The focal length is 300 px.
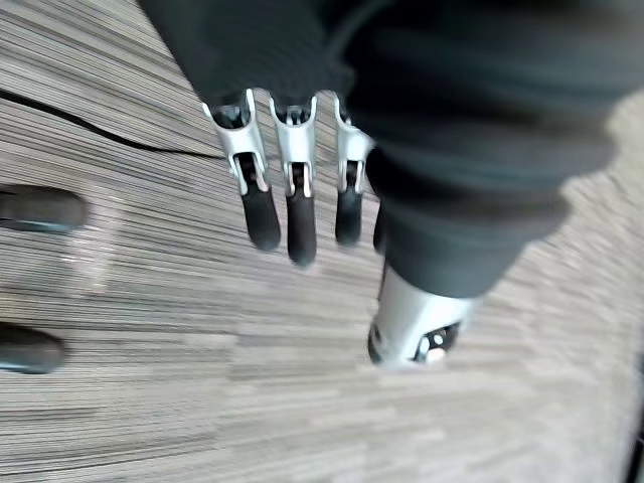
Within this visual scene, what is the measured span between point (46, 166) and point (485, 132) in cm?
62.9

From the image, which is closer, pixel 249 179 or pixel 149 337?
pixel 249 179

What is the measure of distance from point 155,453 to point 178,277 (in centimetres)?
33.8

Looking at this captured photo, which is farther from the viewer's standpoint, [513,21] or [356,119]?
[356,119]

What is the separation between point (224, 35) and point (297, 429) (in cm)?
82.2

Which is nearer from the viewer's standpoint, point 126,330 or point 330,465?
point 126,330

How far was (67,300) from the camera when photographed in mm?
497

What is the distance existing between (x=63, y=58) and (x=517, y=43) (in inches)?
25.75

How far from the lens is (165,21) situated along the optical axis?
6.0 cm

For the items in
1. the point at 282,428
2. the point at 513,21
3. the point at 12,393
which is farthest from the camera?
the point at 282,428

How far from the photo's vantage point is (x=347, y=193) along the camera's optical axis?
152mm

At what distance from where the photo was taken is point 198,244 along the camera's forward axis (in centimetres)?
58.9

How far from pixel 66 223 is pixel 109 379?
27.5 cm

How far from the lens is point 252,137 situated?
12.8cm

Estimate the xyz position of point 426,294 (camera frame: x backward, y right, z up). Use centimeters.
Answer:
(-8.9, 2.8, -1.3)

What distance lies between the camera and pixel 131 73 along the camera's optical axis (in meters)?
0.51

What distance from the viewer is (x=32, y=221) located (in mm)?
463

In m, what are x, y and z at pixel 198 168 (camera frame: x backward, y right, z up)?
(-0.578, -0.249, 0.152)

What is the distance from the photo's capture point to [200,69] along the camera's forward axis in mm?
74

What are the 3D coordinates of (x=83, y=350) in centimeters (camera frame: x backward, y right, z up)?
(-51.1, -41.4, -17.1)

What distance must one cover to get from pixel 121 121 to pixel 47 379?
438 millimetres

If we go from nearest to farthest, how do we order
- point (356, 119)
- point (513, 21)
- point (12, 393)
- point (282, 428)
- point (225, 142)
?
point (513, 21) < point (356, 119) < point (225, 142) < point (12, 393) < point (282, 428)

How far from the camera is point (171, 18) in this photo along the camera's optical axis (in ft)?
0.20
